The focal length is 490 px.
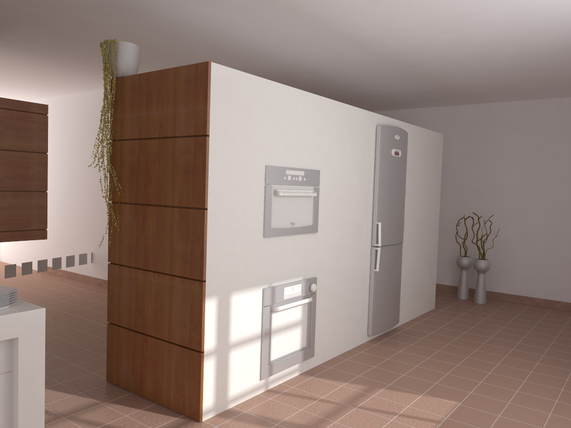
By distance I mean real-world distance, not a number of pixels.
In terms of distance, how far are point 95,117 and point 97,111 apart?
3.2 inches

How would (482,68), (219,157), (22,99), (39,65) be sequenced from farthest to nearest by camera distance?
(22,99) > (39,65) > (482,68) > (219,157)

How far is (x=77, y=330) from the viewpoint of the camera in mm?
4422

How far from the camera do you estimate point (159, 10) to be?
10.9 ft

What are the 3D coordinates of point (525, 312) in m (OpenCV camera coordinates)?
(2.75, 1.13, 5.66)

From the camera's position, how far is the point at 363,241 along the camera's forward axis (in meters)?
4.21

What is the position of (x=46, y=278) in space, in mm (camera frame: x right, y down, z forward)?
(-3233, 879, 6692)

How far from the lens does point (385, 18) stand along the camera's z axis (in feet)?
11.0

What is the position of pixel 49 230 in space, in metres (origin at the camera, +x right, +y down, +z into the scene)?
(-3.36, 0.23, 7.05)

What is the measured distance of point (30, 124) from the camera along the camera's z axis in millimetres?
4272

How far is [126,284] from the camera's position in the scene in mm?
3146

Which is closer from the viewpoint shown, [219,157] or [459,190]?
[219,157]

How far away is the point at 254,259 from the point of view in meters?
3.07

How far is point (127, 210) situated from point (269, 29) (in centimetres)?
169

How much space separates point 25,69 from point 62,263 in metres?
2.76

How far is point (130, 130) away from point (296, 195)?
1.13 meters

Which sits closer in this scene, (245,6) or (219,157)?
(219,157)

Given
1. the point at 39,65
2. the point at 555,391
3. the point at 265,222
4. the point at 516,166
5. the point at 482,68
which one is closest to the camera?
the point at 265,222

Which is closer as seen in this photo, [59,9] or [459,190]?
[59,9]

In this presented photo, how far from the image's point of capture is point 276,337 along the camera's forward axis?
3278 millimetres

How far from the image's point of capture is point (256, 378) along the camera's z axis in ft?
10.3

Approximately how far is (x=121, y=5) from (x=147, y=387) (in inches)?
97.0

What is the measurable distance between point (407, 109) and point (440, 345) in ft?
12.2
